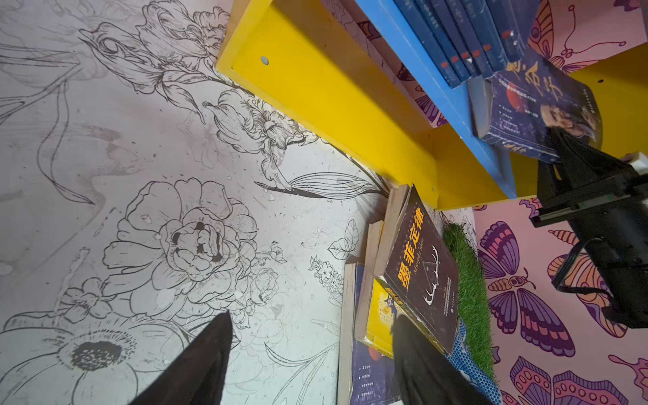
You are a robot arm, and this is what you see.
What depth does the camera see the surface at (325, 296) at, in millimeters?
264 millimeters

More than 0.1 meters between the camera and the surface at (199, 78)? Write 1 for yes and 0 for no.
1

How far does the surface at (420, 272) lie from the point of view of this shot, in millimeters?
330 millimeters

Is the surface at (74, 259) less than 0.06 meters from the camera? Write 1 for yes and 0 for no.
0

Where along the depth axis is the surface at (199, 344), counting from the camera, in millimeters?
75 millimeters

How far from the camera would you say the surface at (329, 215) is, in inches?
11.5 inches

